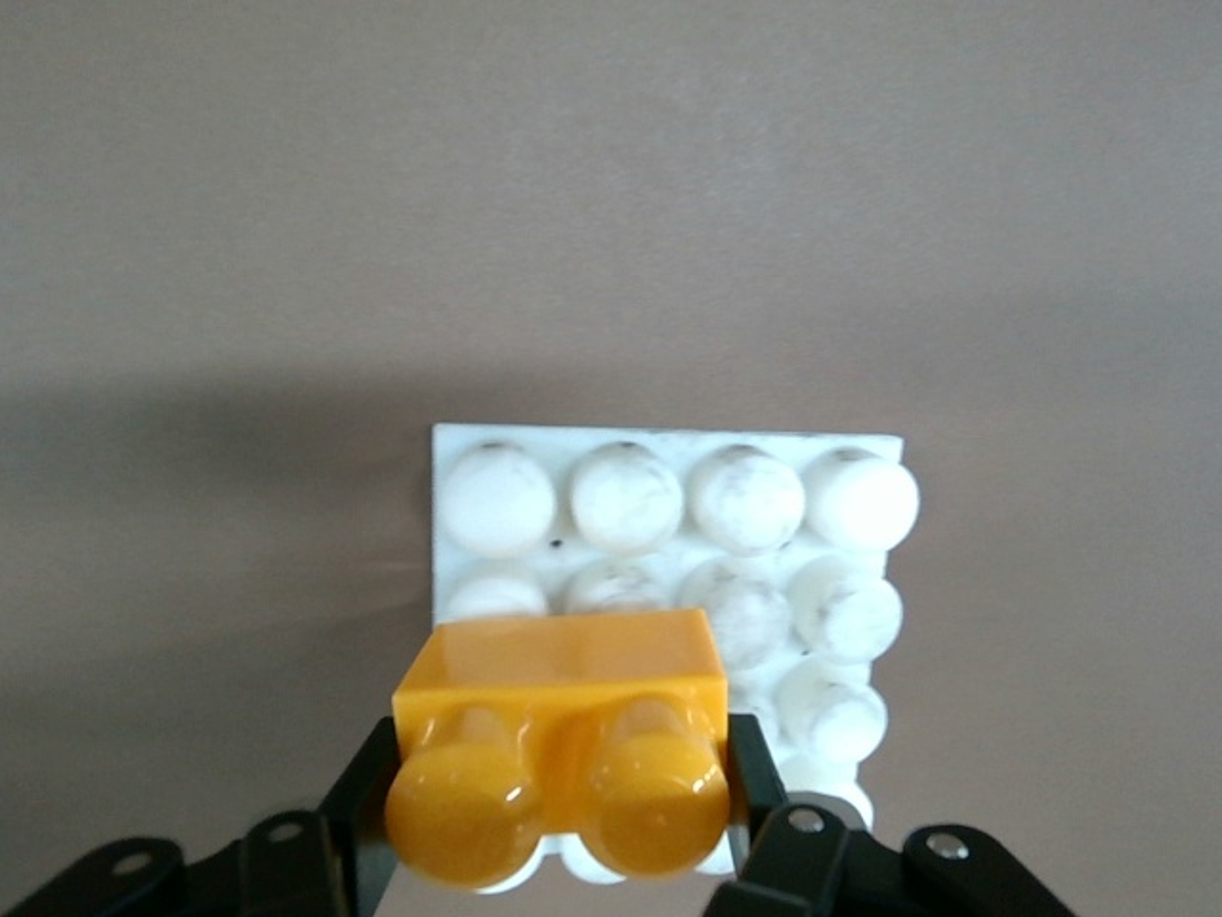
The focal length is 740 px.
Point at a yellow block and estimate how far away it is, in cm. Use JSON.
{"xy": [558, 747], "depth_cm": 13.6}
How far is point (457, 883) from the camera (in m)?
0.12
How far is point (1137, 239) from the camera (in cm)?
21.1
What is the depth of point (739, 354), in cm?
20.0
